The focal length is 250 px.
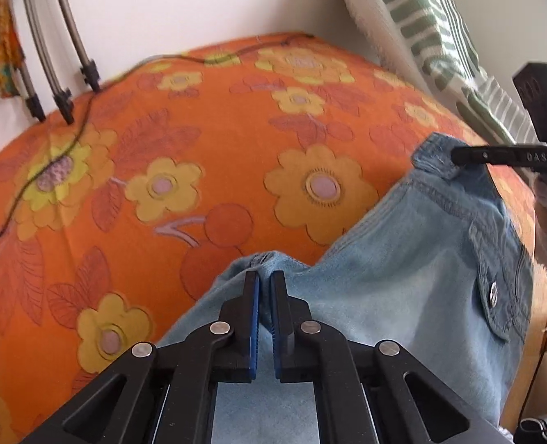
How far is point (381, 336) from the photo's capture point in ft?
0.414

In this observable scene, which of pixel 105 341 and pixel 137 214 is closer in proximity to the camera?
pixel 105 341

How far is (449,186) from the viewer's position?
0.189 meters

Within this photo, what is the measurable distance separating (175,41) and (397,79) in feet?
1.396

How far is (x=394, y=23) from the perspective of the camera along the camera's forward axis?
0.361 metres

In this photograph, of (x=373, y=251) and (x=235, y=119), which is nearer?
(x=373, y=251)

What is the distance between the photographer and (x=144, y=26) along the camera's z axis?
0.278 m

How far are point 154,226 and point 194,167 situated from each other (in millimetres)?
66

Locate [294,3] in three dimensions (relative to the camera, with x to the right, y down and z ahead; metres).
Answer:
(0.055, -0.507, 0.421)

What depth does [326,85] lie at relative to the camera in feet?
1.074

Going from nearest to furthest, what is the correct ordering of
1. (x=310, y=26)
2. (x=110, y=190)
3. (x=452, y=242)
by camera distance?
(x=452, y=242), (x=110, y=190), (x=310, y=26)

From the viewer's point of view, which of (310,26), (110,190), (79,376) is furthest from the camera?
(310,26)

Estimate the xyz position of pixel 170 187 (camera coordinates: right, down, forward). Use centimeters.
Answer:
(-8.8, -2.9, 20.2)

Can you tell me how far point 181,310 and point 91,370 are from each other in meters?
0.086

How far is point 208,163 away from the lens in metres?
0.219

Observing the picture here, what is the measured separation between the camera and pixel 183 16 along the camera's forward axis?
309 millimetres

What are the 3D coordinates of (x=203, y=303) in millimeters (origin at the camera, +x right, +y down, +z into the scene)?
(-36, 43, 124)

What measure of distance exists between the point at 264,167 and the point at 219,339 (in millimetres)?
174

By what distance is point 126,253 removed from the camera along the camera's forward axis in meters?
0.166

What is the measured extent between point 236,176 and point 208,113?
10.5 centimetres

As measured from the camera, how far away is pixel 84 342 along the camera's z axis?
126 millimetres

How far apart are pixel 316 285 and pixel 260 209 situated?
0.081 metres
